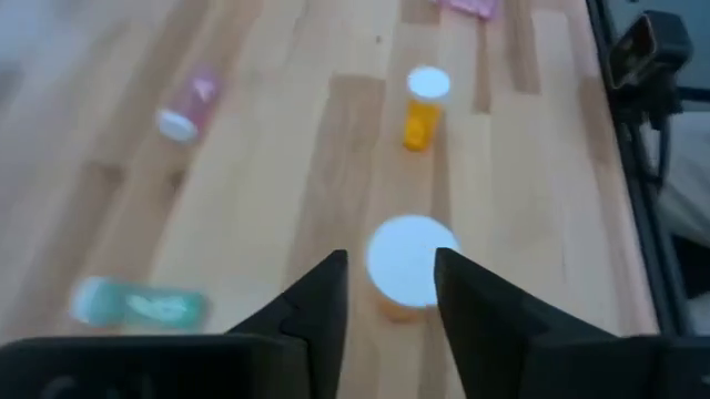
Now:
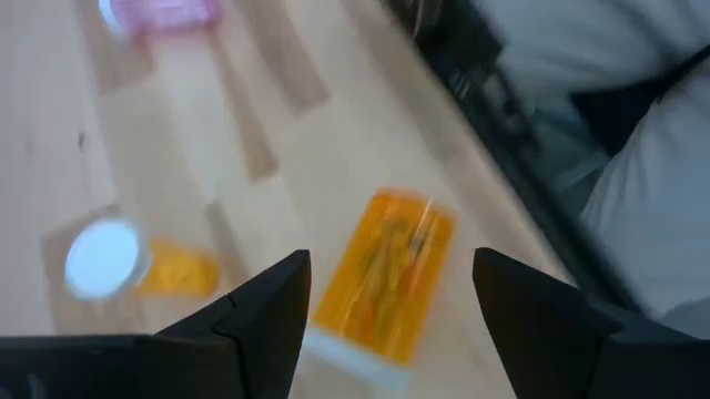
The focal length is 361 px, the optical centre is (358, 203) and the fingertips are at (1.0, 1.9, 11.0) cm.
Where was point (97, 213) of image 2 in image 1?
[371, 79]
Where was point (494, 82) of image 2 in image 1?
[654, 136]
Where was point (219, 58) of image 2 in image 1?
[480, 39]
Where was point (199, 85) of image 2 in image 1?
[461, 46]
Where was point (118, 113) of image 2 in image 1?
[406, 37]
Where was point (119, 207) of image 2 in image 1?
[385, 82]
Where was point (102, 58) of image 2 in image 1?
[409, 4]
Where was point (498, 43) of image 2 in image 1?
[675, 110]
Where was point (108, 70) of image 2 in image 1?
[409, 12]
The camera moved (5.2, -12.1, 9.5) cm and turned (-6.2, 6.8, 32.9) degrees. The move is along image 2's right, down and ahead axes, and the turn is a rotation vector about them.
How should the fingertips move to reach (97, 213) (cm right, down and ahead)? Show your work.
Match in image 1: (371, 79)
Lens distortion: small
Without the rotation = (371, 79) rotated by (6.2, -6.8, -32.9) degrees = (245, 60)
Disparity in y = 60 − 213 = -153 px
Pixels from centre = 60 − 203 = -143 px
Depth = (focal length × move down − pixels from centre × move ahead) / disparity = (361 × (-12.1) − (-143) × 9.5) / (-153) = (-4368.1 − (-1358.5)) / (-153) = -3009.6 / (-153) = 19.7 cm
Right of the camera ≈ -14.5 cm
Down from the camera ≈ 0.6 cm
Offset = (right, down, depth) − fingertips = (-14.5, 0.6, 19.7) − (1.0, 1.9, 11.0) = (-15.5, -1.3, 8.7) cm
Is that point where the fingertips would close? no
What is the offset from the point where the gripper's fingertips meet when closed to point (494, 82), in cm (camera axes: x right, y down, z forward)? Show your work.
Match in image 1: (654, 136)
Lens distortion: small
Without the rotation = (654, 136) rotated by (6.2, -6.8, -32.9) degrees = (513, -33)
Disparity in y = -33 − 82 = -115 px
Pixels from centre = -33 − 203 = -236 px
Depth = (focal length × move down − pixels from centre × move ahead) / disparity = (361 × (-12.1) − (-236) × 9.5) / (-115) = (-4368.1 − (-2242)) / (-115) = -2126.1 / (-115) = 18.5 cm
Right of the camera = (x − centre x) × depth / focal length = (494 − 358) × 18.5 / 361 = 7.0 cm
Down from the camera = (y − centre y) × depth / focal length = (82 − 203) × 18.5 / 361 = -6.2 cm
Offset = (right, down, depth) − fingertips = (7.0, -6.2, 18.5) − (1.0, 1.9, 11.0) = (6.0, -8.1, 7.5) cm
Is that point where the fingertips would close? no
